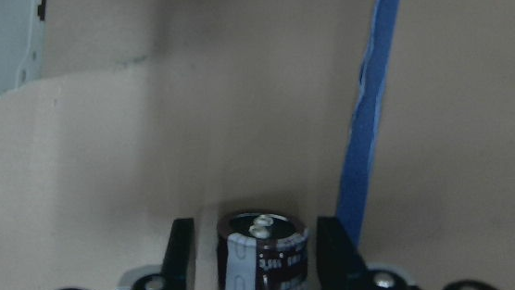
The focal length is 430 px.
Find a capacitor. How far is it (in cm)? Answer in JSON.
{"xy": [262, 245], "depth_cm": 12.9}
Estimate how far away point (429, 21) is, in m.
0.15
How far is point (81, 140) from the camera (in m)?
0.15
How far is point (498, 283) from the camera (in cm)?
16.3
